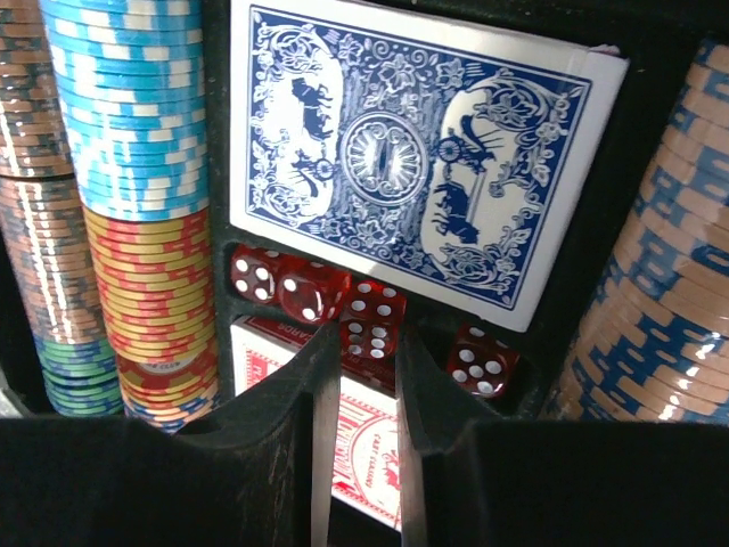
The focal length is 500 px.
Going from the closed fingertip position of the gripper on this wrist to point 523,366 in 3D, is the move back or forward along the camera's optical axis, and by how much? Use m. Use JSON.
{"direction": "back", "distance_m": 0.021}

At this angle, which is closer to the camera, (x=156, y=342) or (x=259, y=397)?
(x=259, y=397)

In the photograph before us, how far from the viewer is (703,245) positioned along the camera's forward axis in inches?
3.02

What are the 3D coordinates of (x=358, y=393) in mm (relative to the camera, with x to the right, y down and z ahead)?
(-2, 37, 154)

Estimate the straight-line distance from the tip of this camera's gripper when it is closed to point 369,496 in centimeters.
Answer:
6.7

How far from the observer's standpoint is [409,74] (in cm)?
10.6

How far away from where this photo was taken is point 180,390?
0.598ft

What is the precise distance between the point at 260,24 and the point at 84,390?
6.52 inches

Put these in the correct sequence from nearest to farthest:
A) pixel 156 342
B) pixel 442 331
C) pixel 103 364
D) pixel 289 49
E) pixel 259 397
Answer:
pixel 259 397 < pixel 289 49 < pixel 442 331 < pixel 156 342 < pixel 103 364

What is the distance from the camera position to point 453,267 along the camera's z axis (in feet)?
0.398

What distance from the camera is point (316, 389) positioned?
0.312 feet

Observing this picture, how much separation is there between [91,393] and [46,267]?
0.061 metres

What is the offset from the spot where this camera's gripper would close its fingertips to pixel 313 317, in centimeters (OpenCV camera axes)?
(-1.7, -0.4, 0.4)

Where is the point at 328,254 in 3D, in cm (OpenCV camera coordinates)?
(-1.0, -0.5, 13.7)

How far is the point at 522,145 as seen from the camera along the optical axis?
0.101 meters

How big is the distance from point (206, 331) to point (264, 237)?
1.85 inches

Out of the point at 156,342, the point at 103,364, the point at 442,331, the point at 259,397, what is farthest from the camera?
the point at 103,364

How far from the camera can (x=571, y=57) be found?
0.090m

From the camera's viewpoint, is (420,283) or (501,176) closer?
(501,176)

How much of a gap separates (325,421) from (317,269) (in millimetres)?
64

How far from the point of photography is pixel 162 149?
0.438ft

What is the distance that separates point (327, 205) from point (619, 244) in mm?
71

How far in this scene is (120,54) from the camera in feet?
0.387

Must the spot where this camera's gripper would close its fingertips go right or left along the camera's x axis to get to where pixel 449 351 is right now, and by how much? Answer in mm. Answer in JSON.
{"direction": "right", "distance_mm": 22}

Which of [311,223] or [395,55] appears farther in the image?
[311,223]

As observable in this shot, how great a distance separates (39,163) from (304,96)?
94 mm

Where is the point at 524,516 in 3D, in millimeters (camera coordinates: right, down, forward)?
(10, 15, 29)
